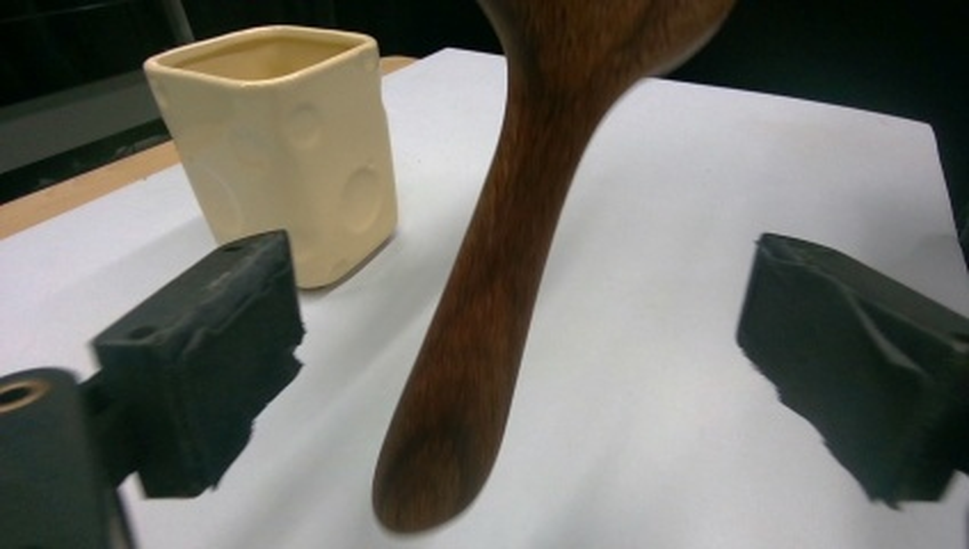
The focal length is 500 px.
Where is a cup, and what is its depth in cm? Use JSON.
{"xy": [268, 90], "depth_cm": 19.1}
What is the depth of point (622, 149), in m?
0.396
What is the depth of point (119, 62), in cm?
139.0
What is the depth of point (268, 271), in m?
0.083
